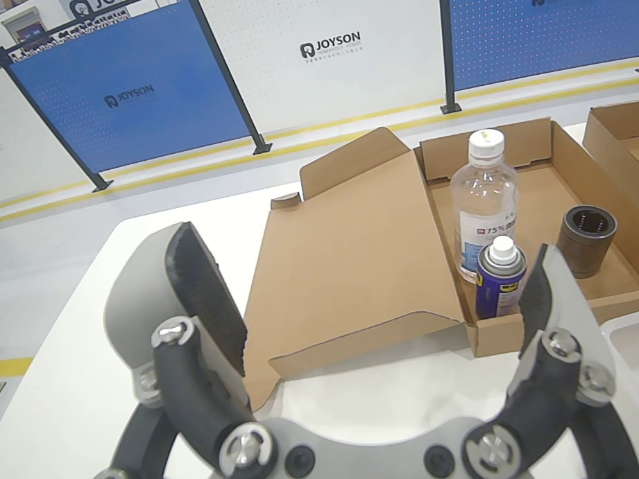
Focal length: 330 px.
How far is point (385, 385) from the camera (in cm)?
33.9
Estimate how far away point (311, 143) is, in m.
2.39
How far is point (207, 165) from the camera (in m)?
2.48
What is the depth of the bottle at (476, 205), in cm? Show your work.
Real span: about 5.9 cm
Edge pixels: (454, 207), (517, 203)
Span in the image = sqrt((517 - 454)^2 + (207 - 203)^2) = 63 px
Distance = focal length * real span / span in the image = 330 * 5.9 / 63 = 30.9 cm
